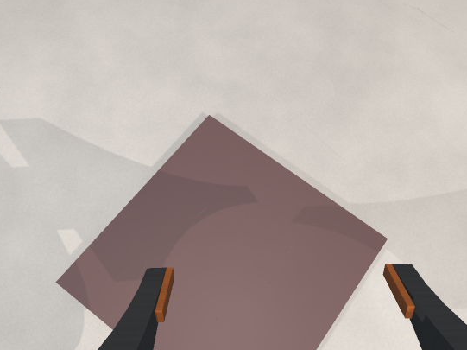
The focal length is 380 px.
Input: Is the tile sitting left or right of the fingertips?
Output: Left
Input: What distance is pixel (451, 36) from the robot's fingertips?
Output: Around 16.3 centimetres
Input: In the eye-in-hand camera, how far vertically is the tile from the gripper's approach line?
Output: Down by 2.1 centimetres
